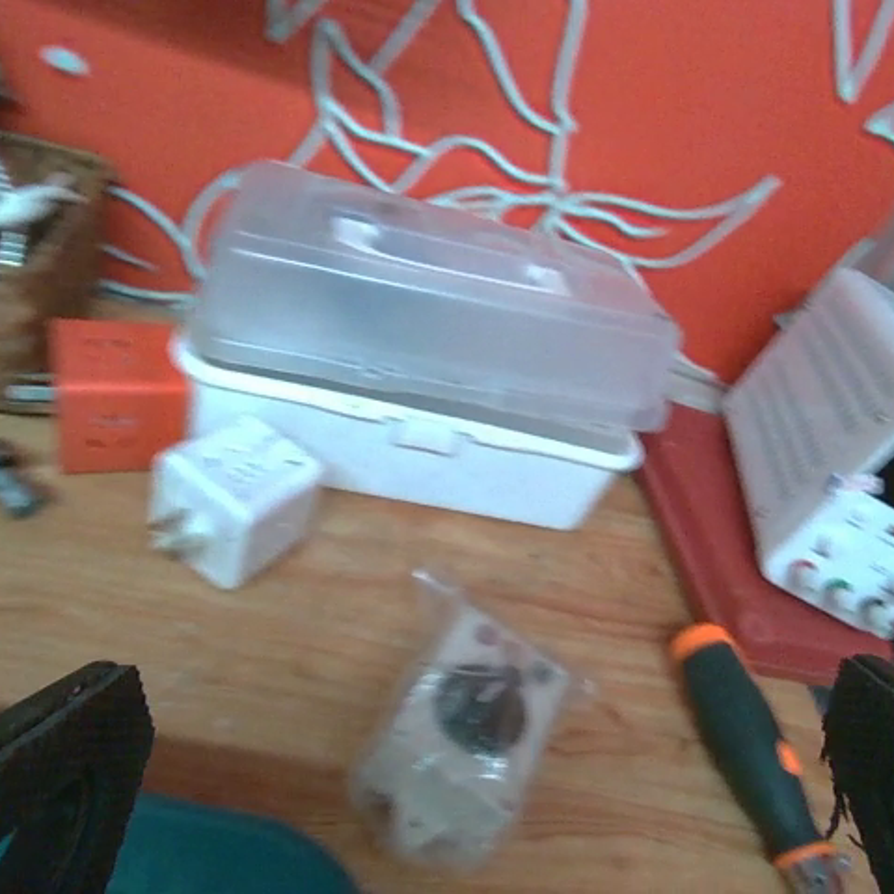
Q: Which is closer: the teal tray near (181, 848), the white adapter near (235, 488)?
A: the teal tray
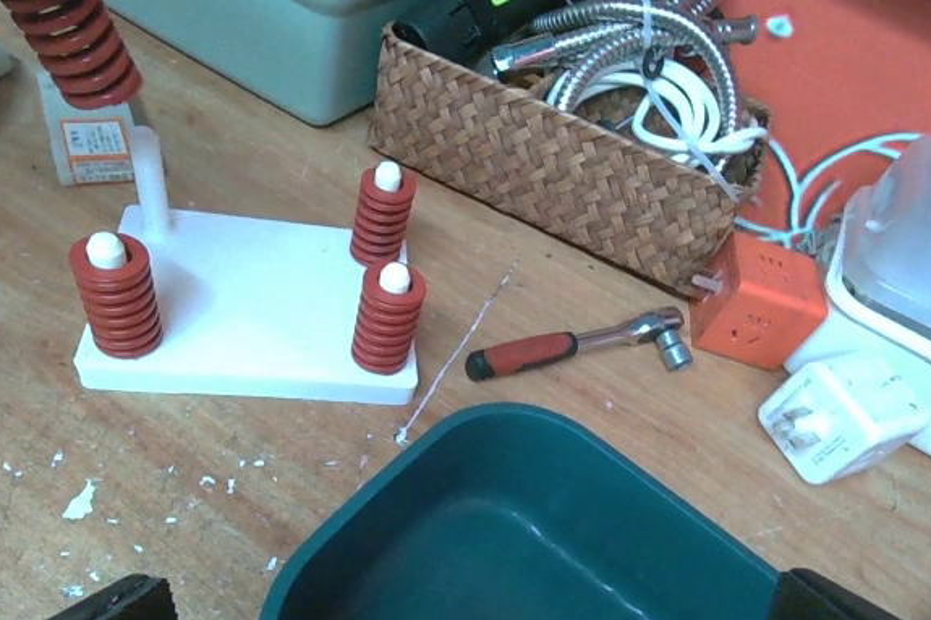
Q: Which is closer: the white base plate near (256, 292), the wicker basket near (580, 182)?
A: the white base plate
